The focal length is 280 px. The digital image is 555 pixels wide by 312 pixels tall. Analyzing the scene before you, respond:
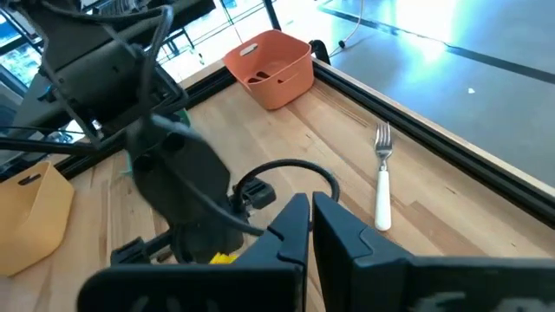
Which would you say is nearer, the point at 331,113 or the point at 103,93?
the point at 103,93

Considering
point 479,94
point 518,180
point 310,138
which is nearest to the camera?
point 518,180

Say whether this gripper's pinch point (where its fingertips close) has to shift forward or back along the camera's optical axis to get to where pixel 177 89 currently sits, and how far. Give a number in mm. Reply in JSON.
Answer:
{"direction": "forward", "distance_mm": 134}

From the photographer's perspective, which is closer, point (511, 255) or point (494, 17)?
point (511, 255)

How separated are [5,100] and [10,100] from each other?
0.149ft

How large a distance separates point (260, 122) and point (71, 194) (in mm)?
432

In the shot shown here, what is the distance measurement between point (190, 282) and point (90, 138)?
0.787 feet

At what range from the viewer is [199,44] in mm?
3305

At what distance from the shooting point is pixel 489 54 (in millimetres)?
1717

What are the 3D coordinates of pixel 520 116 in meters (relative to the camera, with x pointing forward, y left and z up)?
(1.362, -1.162, 0.192)

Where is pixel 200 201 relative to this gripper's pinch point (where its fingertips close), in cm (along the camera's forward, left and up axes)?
(9.9, 7.1, -1.5)

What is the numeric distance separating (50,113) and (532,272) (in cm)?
108.1

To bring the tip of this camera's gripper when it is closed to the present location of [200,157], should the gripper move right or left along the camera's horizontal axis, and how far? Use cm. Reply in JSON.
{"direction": "left", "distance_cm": 7.0}

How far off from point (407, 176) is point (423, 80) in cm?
164.9

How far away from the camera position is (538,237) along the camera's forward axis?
0.28 m

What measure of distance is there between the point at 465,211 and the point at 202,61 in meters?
3.07

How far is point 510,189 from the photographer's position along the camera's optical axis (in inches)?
12.03

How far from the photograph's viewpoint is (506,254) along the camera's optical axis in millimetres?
277

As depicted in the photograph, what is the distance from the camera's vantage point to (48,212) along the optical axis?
49.9 cm

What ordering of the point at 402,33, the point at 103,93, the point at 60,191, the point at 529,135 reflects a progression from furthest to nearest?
1. the point at 402,33
2. the point at 529,135
3. the point at 60,191
4. the point at 103,93

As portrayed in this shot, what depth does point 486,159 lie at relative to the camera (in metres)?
0.33

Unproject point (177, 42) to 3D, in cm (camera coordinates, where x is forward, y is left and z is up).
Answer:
(332.7, 125.6, 134.3)

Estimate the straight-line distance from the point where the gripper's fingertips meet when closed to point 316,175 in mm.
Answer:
318

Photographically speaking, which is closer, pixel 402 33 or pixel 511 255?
pixel 511 255

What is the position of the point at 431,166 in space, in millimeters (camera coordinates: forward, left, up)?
(369, -196, -15)

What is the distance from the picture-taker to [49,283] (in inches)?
17.80

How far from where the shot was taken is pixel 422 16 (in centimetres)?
226.4
